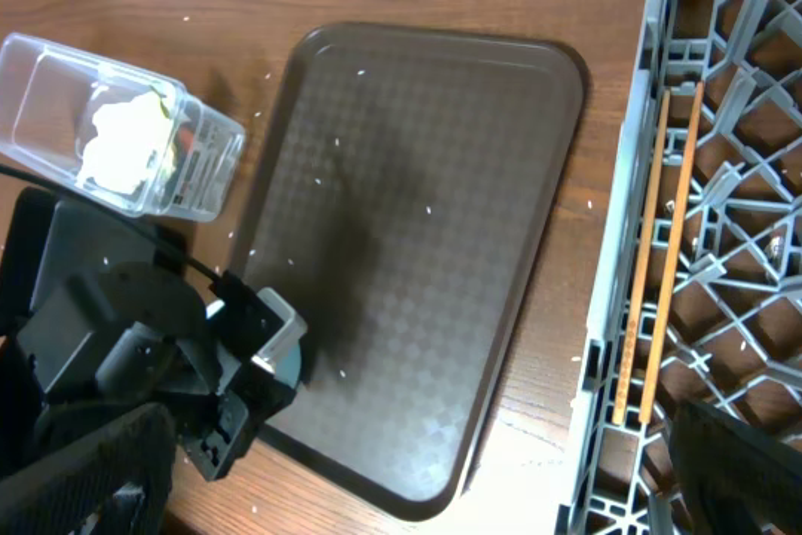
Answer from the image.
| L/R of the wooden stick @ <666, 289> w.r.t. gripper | right |
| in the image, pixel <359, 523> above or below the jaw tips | below |
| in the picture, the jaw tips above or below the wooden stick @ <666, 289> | below |
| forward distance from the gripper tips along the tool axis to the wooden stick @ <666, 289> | 22.1 centimeters |
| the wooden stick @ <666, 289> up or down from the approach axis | down |
